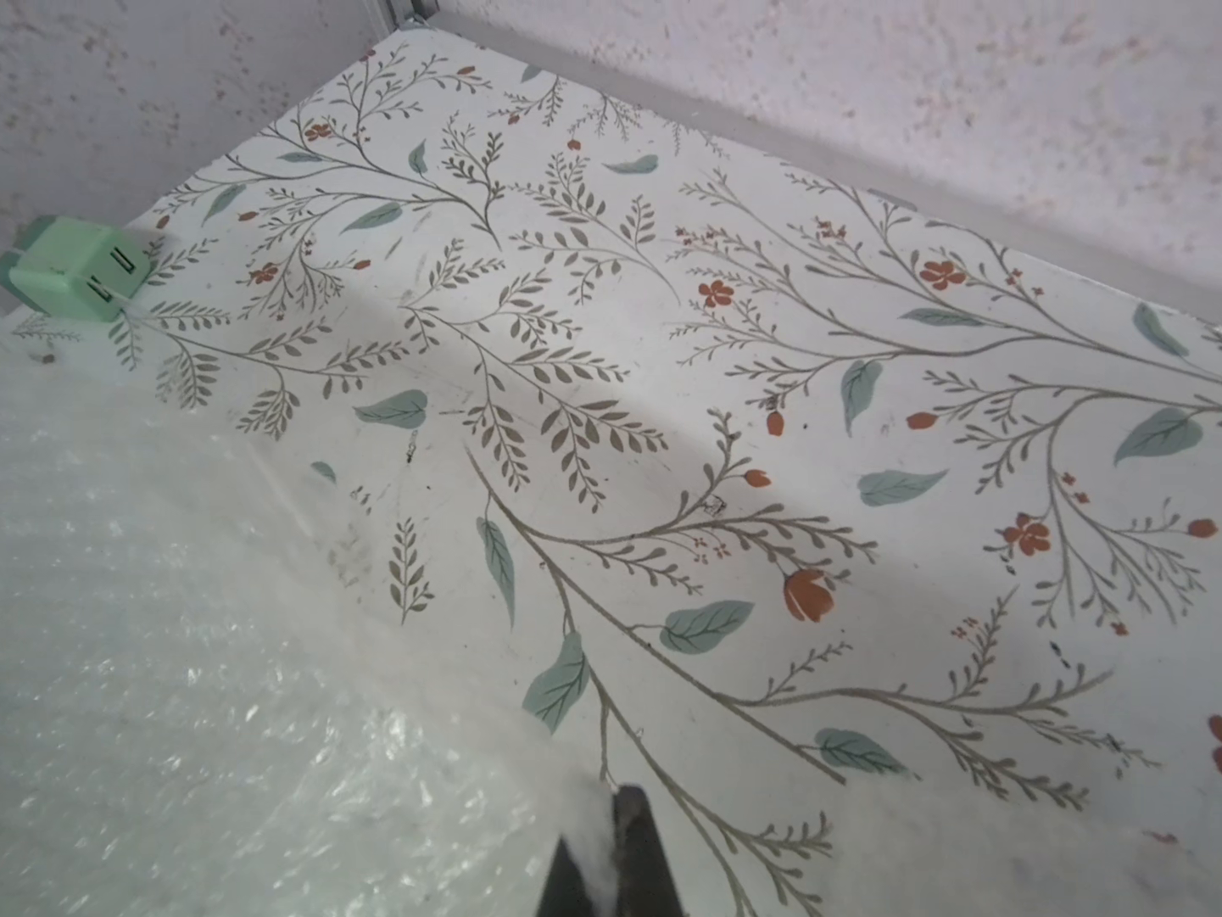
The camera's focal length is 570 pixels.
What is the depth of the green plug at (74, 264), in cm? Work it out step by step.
Physical size: about 5.1 cm
Edges: (38, 311), (106, 226)
Size in pixels = sqrt((106 - 38)^2 + (311 - 226)^2) = 109 px
Depth = focal length * physical size / size in pixels = 570 * 5.1 / 109 = 26.7 cm
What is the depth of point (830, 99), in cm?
29.1
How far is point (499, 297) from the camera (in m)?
0.26
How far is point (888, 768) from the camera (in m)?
0.16
